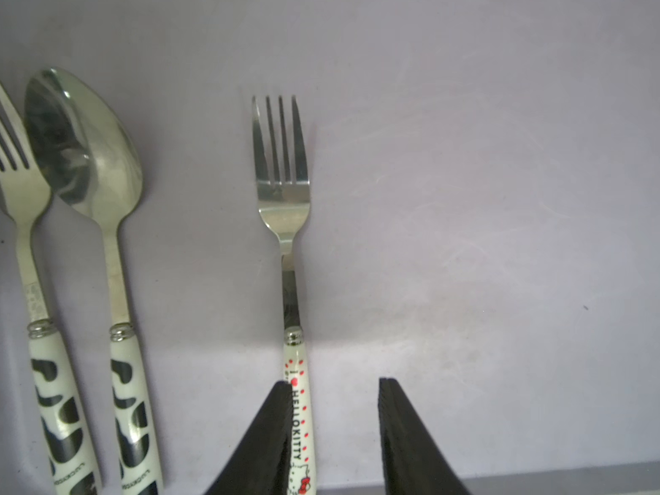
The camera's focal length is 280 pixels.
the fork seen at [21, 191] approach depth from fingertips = 5.1 centimetres
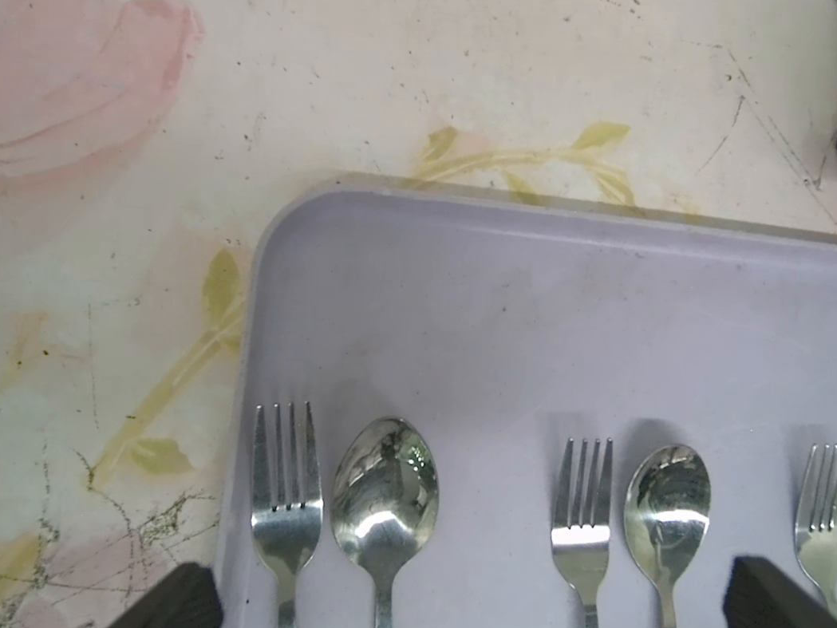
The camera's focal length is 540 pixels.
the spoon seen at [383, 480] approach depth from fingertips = 6.9 centimetres
